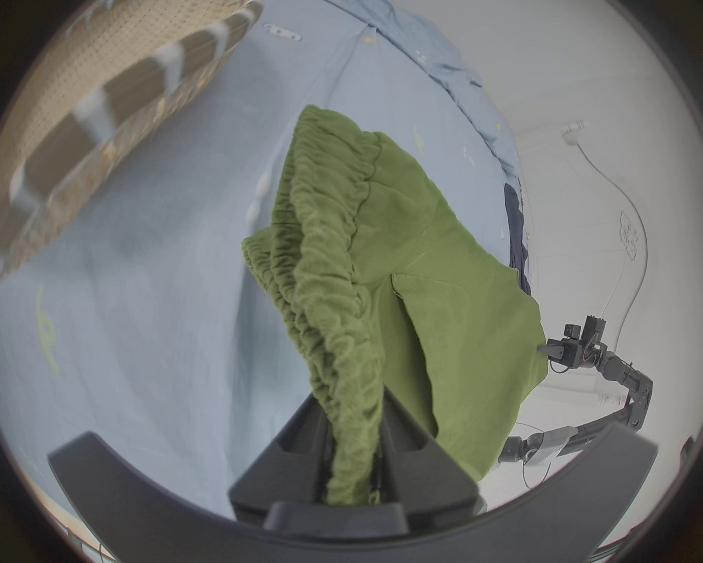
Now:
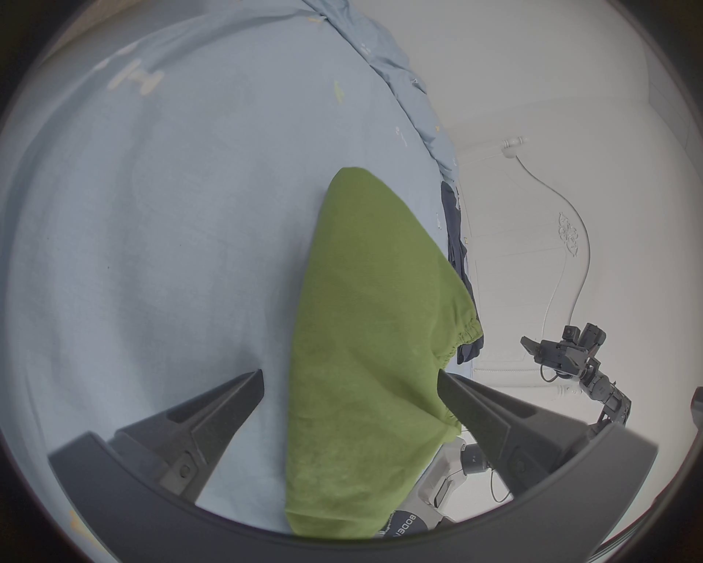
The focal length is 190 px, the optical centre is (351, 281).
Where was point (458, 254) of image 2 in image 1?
[519, 259]
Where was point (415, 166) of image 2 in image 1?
[482, 183]
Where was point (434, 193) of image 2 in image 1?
[498, 201]
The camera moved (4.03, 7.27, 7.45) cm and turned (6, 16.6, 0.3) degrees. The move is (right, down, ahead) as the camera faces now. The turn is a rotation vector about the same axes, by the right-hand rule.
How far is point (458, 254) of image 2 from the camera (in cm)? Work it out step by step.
Same point in image 1: (519, 259)
Lens distortion: too large to triangulate
Depth by eye ≈ 55.7 cm
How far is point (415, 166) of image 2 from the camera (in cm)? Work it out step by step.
Same point in image 1: (482, 183)
Lens distortion: too large to triangulate
Depth by eye ≈ 37.6 cm
